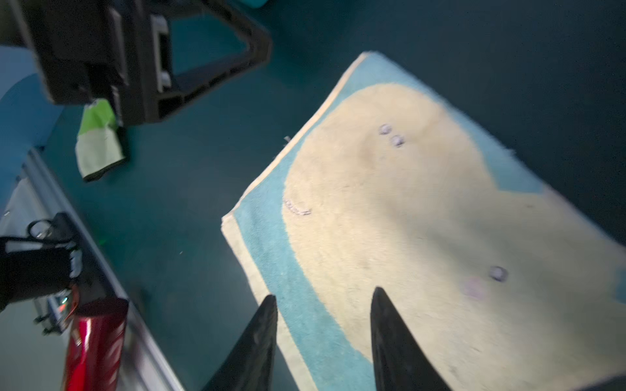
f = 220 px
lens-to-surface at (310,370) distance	19 centimeters
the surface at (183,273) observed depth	26 centimeters
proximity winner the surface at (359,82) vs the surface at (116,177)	the surface at (359,82)
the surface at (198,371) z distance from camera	24 centimeters
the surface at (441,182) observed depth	17 centimeters
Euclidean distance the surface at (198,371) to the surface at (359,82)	33 centimeters
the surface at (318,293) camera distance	20 centimeters
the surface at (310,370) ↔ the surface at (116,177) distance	37 centimeters
